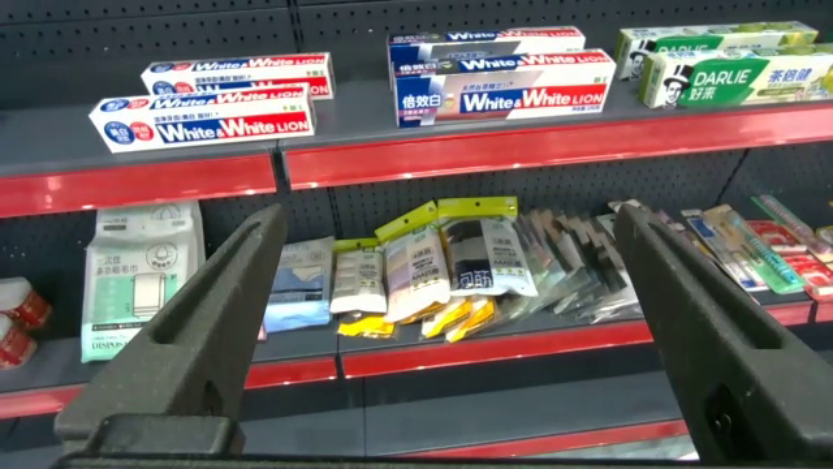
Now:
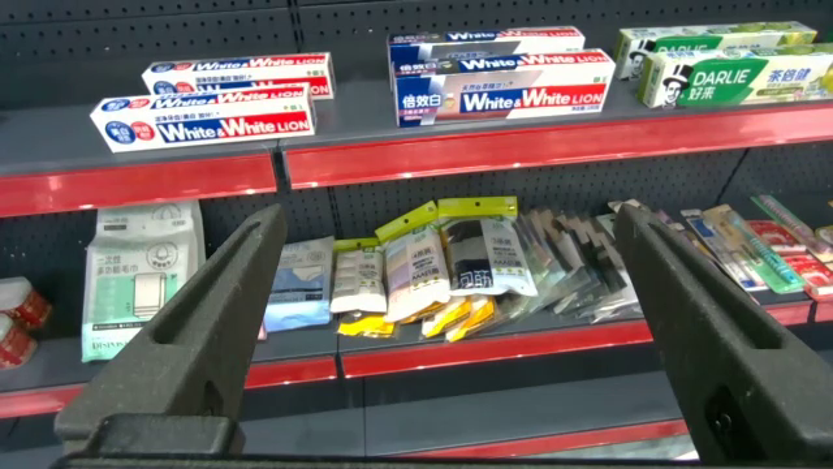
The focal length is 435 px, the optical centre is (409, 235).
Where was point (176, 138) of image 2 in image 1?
[175, 139]
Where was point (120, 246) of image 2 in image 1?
[120, 247]
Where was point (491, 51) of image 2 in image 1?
[491, 51]
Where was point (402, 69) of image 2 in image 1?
[402, 69]
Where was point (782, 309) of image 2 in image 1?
[783, 309]
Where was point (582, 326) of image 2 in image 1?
[582, 326]
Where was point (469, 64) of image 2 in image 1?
[469, 64]
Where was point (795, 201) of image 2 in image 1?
[796, 201]
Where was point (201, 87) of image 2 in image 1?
[200, 88]
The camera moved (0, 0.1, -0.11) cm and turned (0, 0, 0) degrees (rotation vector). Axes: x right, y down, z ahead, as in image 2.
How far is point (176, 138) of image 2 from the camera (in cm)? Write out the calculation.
In image 1: (175, 139)
Lens distortion: small
With the camera's turn undone = (175, 139) rotated by (0, 0, 0) degrees = (175, 139)
Disparity in x = 175 - 176 = -1 px, too small to triangulate
Depth by eye ≈ 45.5 cm
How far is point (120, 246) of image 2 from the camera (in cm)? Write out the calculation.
In image 1: (120, 247)
Lens distortion: small
With the camera's turn undone = (120, 247) rotated by (0, 0, 0) degrees = (120, 247)
Disparity in y = 247 - 246 = 1 px, too small to triangulate
Depth by eye ≈ 76.9 cm
